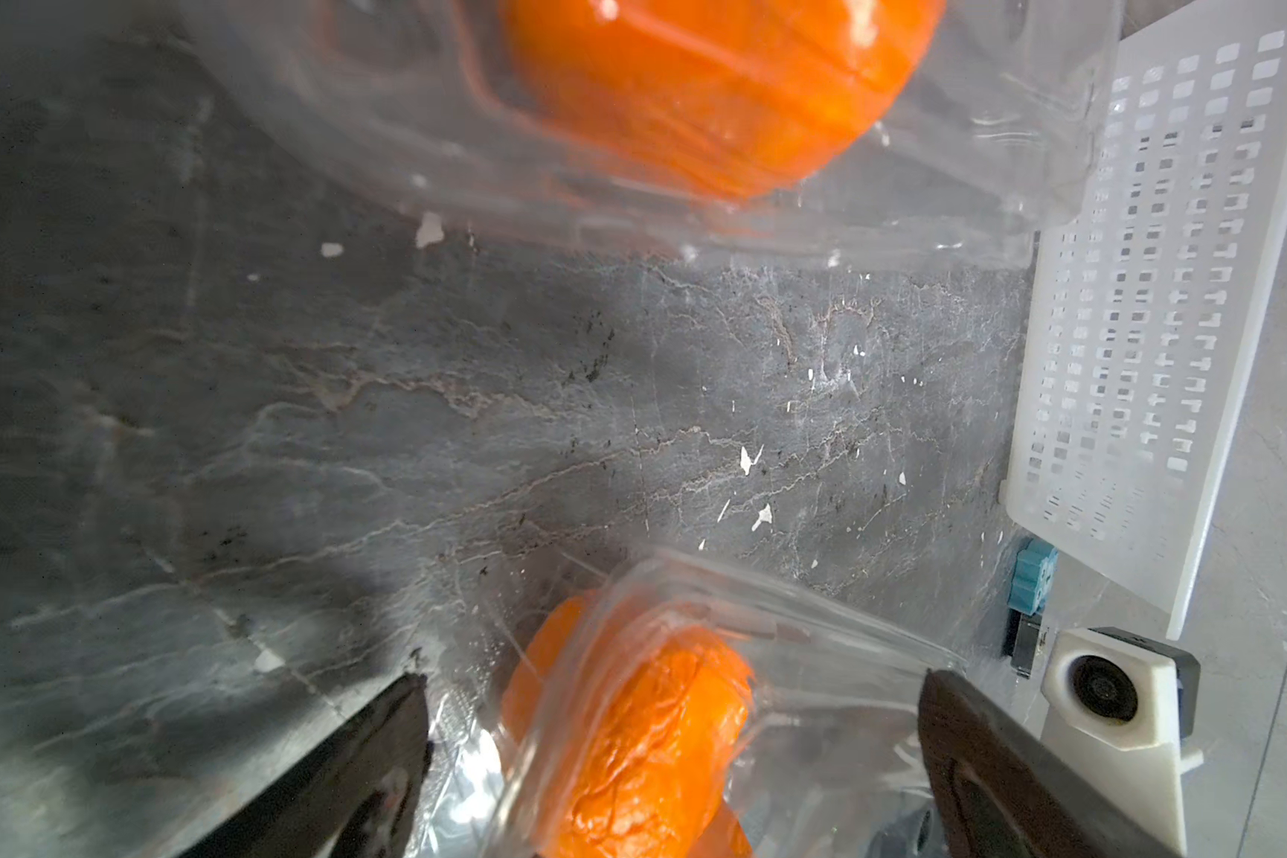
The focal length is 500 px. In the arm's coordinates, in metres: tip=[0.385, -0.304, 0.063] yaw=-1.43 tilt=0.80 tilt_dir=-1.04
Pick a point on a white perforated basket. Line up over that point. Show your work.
White perforated basket: pixel (1157, 274)
Where the gripper would land: (558, 615)
Gap right in the image ≈ 0.320 m
Gap up in the image ≈ 0.090 m
Image right, in the arm's axes = (cos(yaw), sin(yaw)) = (cos(-1.43), sin(-1.43)) = (0.140, -0.990)
Image up, in the arm's axes = (-sin(yaw), cos(yaw)) = (0.990, 0.140)
Move = gap right × image right + gap up × image up = 0.320 × (0.140, -0.990) + 0.090 × (0.990, 0.140) = (0.134, -0.304) m
Goal = tip + move = (0.385, -0.304) + (0.134, -0.304) = (0.519, -0.608) m
Length of the move = √(0.134² + (-0.304)²) = 0.332 m
Lined up before moving (within 0.02 m)? 0.332 ≥ 0.02, so no
